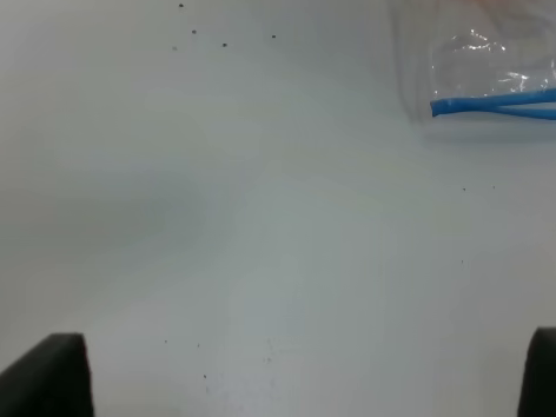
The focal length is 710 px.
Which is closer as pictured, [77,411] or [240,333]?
[77,411]

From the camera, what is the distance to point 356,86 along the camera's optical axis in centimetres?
46.8

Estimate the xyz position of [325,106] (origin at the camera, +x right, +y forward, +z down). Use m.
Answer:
(0.031, 0.458, -0.065)

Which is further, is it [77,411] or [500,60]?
[500,60]

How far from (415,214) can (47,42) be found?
0.266 m

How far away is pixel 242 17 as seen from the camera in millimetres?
499

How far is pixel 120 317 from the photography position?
369 mm

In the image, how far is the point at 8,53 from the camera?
47.2 centimetres

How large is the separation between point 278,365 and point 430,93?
0.215 m

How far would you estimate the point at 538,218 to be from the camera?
40.9 centimetres

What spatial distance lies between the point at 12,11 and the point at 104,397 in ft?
0.948

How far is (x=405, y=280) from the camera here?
384 millimetres

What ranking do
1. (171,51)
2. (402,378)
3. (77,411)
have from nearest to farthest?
(77,411)
(402,378)
(171,51)

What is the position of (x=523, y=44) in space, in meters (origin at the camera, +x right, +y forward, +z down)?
(0.171, 0.498, -0.114)

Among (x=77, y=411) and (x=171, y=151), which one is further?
(x=171, y=151)

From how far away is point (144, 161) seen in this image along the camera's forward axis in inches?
16.74

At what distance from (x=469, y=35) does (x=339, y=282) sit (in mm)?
223

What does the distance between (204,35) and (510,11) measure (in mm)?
222

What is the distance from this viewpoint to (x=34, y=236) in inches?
15.54

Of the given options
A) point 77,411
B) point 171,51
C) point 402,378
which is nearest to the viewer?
point 77,411

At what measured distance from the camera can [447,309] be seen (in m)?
0.374

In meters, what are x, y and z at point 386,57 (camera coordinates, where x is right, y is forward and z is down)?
(0.074, 0.486, -0.103)

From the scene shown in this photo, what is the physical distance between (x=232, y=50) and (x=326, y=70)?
6.5cm
